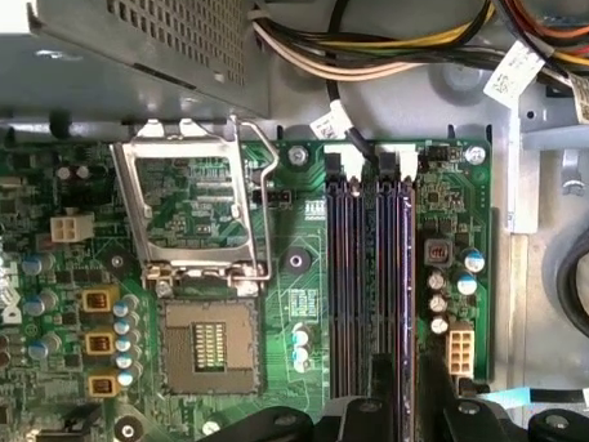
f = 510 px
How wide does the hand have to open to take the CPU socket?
approximately 0.040 m
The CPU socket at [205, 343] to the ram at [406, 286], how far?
approximately 0.090 m
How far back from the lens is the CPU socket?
approximately 0.214 m
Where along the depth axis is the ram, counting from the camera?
approximately 0.194 m
